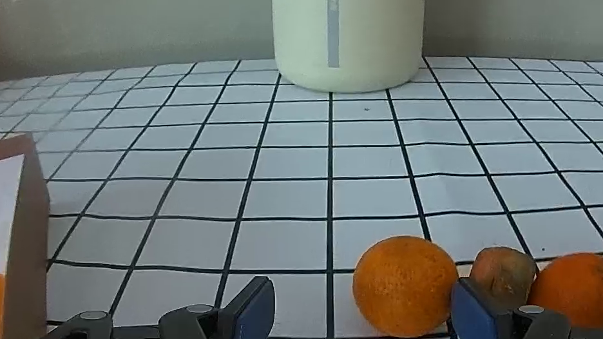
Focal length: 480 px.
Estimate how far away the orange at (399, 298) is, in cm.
17.4
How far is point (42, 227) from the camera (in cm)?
20.8
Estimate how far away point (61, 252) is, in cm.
21.0
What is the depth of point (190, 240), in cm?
22.6
